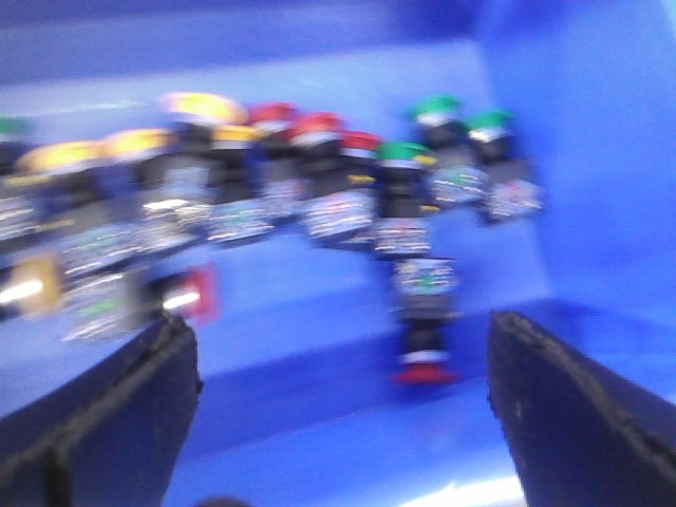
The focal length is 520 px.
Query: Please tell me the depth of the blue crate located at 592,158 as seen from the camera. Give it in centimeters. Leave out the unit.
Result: 31.1
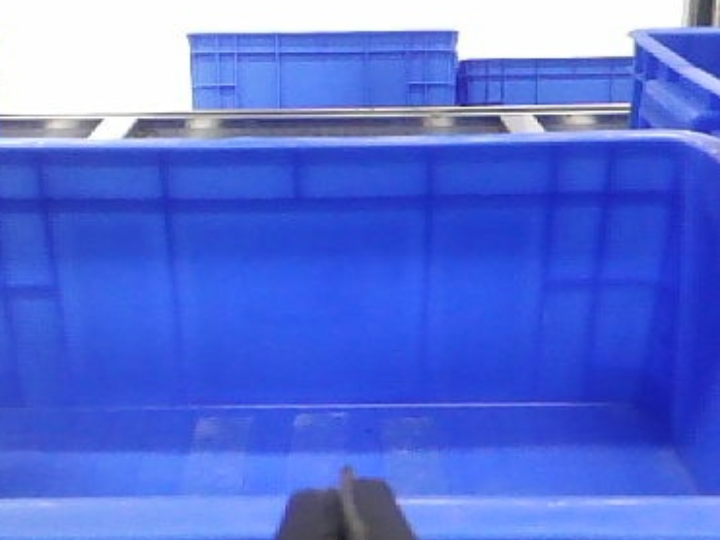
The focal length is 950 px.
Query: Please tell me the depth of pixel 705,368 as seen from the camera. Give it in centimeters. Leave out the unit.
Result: 46.4
